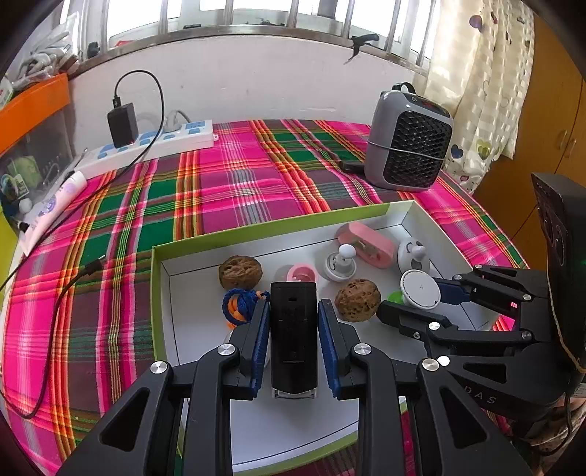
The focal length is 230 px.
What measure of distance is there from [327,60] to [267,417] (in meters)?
0.621

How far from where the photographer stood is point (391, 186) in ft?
0.857

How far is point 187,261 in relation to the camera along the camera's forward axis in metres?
0.152

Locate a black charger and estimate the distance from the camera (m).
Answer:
(123,125), 0.233 m

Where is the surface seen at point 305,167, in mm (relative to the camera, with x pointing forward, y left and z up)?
(289, -17, 110)

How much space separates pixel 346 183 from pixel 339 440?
262 mm

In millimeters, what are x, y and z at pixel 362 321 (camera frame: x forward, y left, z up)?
(152, -50, -53)

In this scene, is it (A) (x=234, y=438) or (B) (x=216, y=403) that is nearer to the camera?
(B) (x=216, y=403)

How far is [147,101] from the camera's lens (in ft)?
1.082

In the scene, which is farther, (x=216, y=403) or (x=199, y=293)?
(x=199, y=293)

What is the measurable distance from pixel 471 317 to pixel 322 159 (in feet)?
0.922

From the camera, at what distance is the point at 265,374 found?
0.122m

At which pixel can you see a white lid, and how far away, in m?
[420,289], 0.136 m

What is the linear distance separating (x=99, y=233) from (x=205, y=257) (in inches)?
5.82

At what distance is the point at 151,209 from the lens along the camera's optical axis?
0.205m

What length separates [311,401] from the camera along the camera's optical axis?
11.4 centimetres

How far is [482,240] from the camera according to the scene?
0.244 metres

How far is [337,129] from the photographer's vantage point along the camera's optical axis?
41.9cm

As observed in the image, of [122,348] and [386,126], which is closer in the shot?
[122,348]
